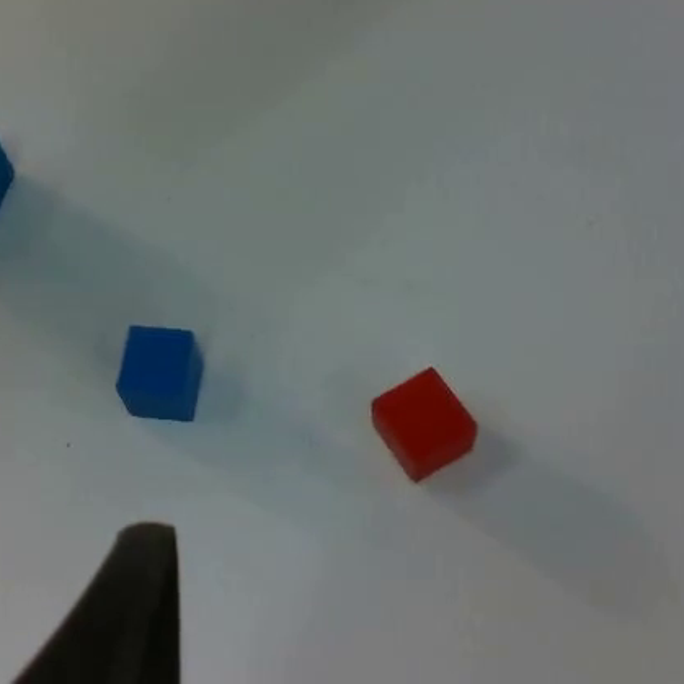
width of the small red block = 3.2 cm.
